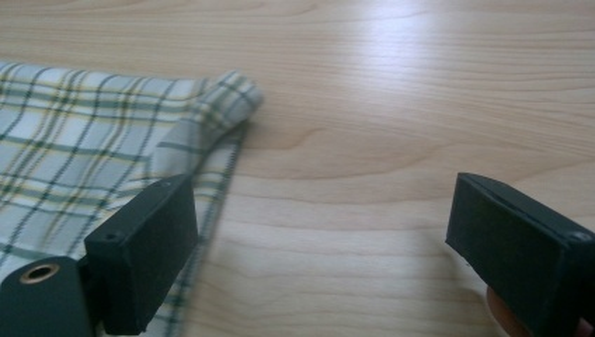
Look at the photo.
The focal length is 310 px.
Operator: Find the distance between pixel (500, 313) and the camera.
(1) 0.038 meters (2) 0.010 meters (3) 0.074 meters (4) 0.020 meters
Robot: 3
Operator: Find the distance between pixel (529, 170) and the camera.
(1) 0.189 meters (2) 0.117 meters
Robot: 2
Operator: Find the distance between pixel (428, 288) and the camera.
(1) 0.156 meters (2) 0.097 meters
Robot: 2
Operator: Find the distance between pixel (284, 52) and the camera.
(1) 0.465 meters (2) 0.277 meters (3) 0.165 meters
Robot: 3
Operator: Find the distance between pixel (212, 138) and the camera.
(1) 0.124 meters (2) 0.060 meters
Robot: 1
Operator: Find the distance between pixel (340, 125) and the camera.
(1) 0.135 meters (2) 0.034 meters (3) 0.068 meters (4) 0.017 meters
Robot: 1
